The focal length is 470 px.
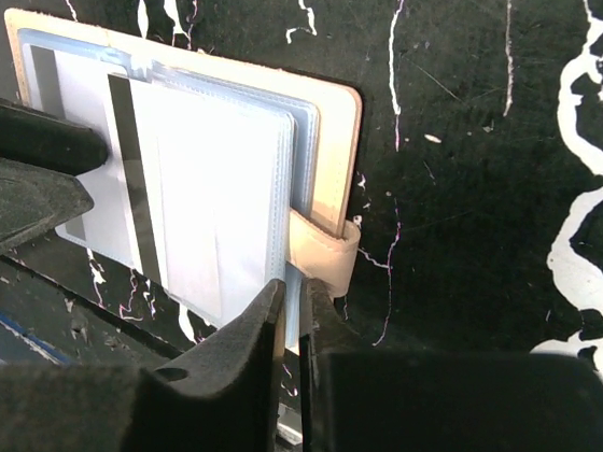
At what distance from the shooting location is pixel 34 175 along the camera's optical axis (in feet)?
0.489

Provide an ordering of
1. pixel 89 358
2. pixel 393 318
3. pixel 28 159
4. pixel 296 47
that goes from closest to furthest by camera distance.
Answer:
1. pixel 296 47
2. pixel 393 318
3. pixel 28 159
4. pixel 89 358

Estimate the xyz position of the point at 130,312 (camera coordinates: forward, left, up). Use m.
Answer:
(0.250, 0.091, -0.046)

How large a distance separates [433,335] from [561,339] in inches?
1.48

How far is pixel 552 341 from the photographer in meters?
0.127

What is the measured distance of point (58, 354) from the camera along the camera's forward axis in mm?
337

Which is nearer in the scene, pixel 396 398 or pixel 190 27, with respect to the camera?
pixel 396 398

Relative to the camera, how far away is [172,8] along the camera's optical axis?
0.151 m

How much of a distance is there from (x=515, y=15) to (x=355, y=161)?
2.18 inches

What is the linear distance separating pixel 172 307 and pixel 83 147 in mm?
84

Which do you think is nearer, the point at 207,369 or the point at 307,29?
the point at 207,369

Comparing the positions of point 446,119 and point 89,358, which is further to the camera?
point 89,358

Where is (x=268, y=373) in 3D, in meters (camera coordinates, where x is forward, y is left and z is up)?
(0.114, 0.008, -0.036)

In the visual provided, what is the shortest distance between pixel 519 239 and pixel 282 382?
0.404 ft

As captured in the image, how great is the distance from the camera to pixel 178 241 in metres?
0.185

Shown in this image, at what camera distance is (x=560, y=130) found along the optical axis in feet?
0.346

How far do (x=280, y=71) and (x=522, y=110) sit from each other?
6.8 centimetres

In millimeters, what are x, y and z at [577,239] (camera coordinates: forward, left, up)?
(113, -69, -3)

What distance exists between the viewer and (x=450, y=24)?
10.9 cm

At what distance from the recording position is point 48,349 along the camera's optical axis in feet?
1.126

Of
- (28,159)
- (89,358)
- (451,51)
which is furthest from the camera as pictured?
(89,358)

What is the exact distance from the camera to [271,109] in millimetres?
138

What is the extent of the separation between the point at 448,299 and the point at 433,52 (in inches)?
2.81
